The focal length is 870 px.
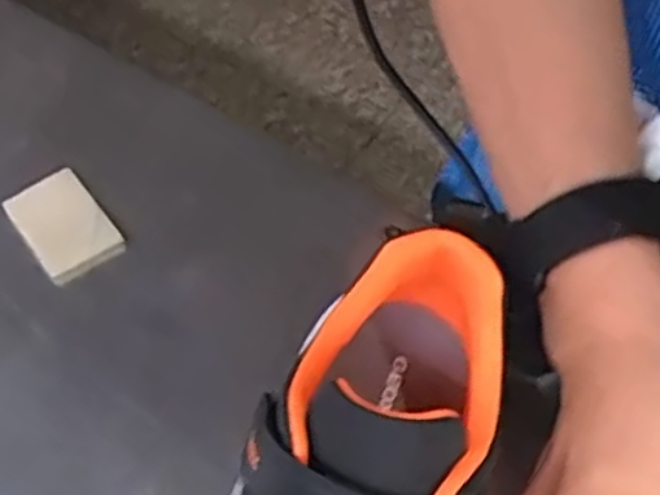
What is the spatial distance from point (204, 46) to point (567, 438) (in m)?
1.296

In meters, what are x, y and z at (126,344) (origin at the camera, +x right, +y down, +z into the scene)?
(-0.096, 0.045, 0.400)

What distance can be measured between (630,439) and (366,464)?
8.7 centimetres

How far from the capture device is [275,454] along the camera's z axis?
26.7 centimetres

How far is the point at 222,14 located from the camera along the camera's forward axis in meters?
1.542

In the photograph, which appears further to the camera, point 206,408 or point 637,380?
point 206,408

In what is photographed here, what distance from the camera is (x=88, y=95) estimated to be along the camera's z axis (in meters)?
0.486

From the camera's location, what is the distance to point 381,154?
137.6 centimetres

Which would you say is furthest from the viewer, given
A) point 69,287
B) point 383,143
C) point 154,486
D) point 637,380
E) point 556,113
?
point 383,143

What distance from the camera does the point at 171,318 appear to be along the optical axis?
0.409 meters

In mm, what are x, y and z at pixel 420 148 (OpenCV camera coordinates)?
(134, -146, 1362)

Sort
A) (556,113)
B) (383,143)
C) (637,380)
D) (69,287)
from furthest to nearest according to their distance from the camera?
(383,143), (69,287), (556,113), (637,380)

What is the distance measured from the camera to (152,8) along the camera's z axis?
1.563m

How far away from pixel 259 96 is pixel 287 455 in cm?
123.6

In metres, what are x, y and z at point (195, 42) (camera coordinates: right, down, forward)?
(-0.230, -0.343, 1.507)

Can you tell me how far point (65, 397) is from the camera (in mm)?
383

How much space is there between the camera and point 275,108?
1446mm

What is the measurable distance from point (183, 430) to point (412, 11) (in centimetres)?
131.0

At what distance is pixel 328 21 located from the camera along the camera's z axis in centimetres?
146.7

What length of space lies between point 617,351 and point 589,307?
0.018m

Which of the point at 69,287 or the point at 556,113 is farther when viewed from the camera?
the point at 69,287

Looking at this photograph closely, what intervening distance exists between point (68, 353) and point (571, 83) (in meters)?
0.242
